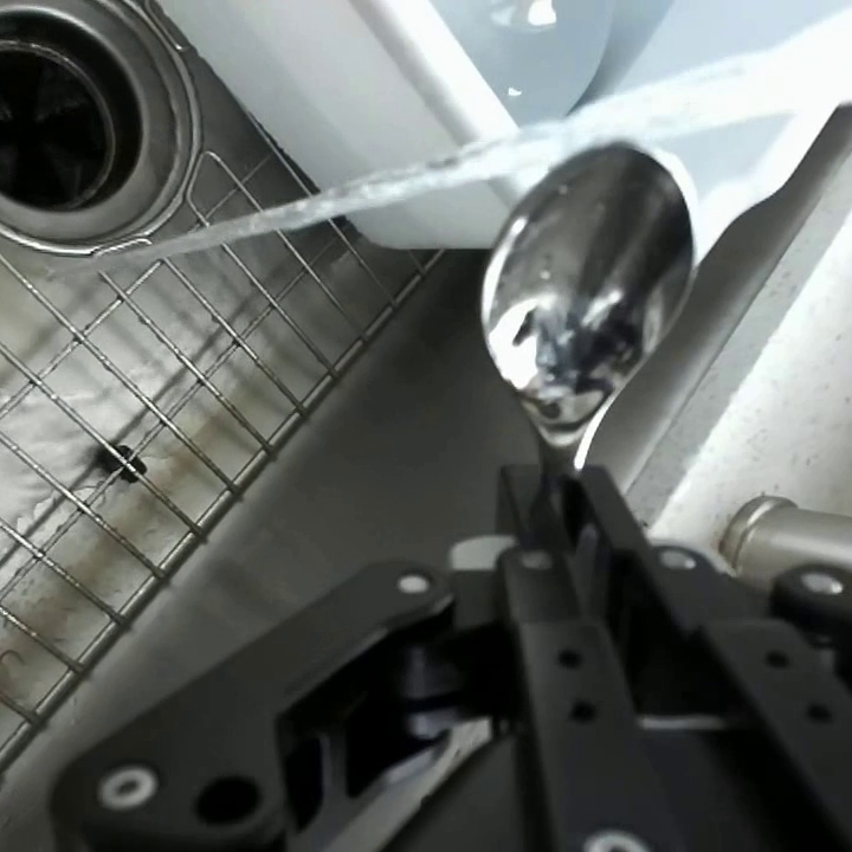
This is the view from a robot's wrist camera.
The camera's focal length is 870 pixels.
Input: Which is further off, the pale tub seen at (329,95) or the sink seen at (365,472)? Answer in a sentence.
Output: Given the pale tub seen at (329,95) and the sink seen at (365,472), the farther one from the lens is the sink.
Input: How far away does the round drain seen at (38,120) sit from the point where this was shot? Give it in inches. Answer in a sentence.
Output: The camera is separated from the round drain seen at (38,120) by 15.8 in.
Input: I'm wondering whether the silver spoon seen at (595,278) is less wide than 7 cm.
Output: Yes.
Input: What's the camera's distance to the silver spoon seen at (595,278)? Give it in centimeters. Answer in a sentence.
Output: The range from the camera to the silver spoon seen at (595,278) is 16.3 cm.
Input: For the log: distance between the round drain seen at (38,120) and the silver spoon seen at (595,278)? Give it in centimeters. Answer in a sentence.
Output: The estimated distance from the silver spoon seen at (595,278) to the round drain seen at (38,120) is 33.3 cm.
